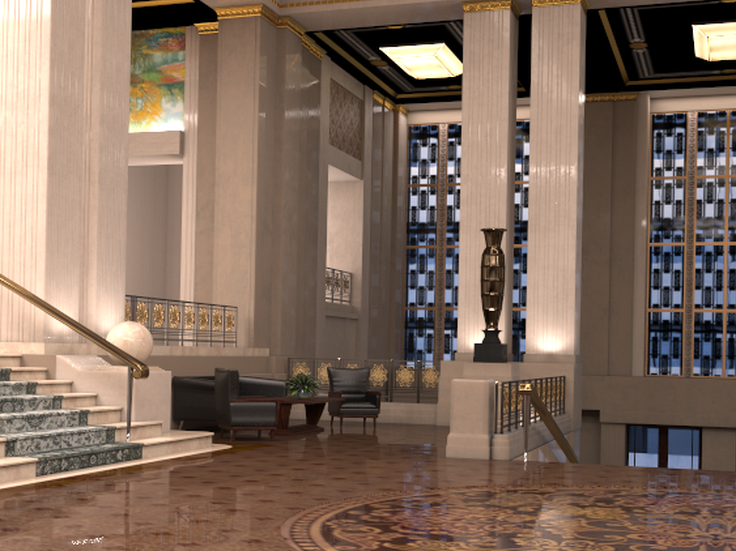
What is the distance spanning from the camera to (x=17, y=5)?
12.4 m

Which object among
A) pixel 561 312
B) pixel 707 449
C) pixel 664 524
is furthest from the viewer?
pixel 707 449

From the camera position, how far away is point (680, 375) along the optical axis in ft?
76.8

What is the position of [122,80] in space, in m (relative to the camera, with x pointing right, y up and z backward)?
(-2.92, 2.32, -13.70)

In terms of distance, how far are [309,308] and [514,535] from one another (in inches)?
520

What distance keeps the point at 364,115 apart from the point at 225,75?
5.51m

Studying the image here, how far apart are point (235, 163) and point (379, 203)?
21.7 ft

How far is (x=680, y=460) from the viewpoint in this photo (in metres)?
22.8

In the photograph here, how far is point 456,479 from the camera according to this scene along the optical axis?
31.9ft

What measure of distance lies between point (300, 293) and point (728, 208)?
9.38 metres

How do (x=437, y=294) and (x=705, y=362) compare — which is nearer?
(x=705, y=362)

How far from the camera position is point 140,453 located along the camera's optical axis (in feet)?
35.4

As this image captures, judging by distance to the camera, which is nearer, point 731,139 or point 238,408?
point 238,408

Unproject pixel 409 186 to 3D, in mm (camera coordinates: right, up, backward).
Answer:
(900, 1938, -25332)

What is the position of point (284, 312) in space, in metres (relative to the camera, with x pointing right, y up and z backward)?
(-1.34, -0.60, -18.30)

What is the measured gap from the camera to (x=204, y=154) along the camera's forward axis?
18.7m

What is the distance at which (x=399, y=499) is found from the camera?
330 inches

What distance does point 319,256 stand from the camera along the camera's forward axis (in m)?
20.4

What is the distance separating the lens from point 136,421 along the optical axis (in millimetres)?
11651

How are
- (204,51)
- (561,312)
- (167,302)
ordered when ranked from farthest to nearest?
(204,51), (561,312), (167,302)

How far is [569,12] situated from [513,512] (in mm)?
10950

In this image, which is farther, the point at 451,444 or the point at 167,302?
the point at 167,302

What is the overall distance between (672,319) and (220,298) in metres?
10.3
